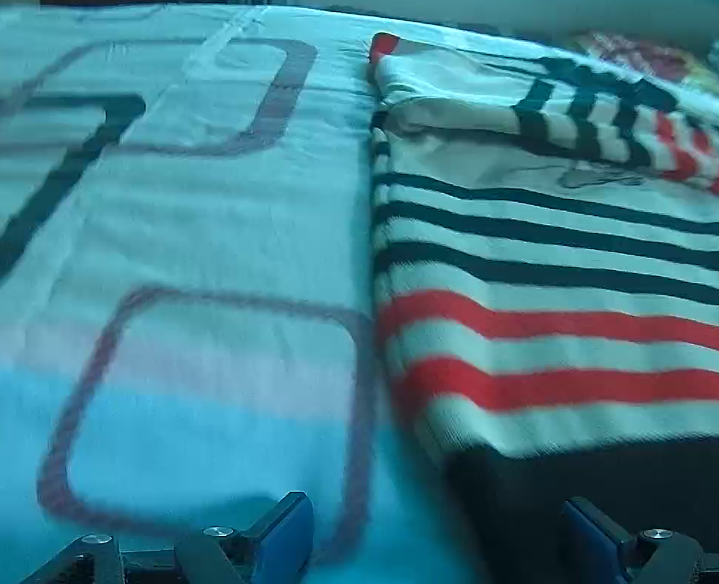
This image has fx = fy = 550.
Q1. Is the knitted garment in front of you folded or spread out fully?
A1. Folded

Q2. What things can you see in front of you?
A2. I can see a striped knitted garment, a patterned sheet, a colourful patterned fabric in the background and my two gripper fingers.

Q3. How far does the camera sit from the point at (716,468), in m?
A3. 0.168

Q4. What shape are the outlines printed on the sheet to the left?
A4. Rounded rectangles

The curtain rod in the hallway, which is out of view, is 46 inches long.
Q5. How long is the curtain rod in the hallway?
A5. The curtain rod in the hallway is 46 inches long.

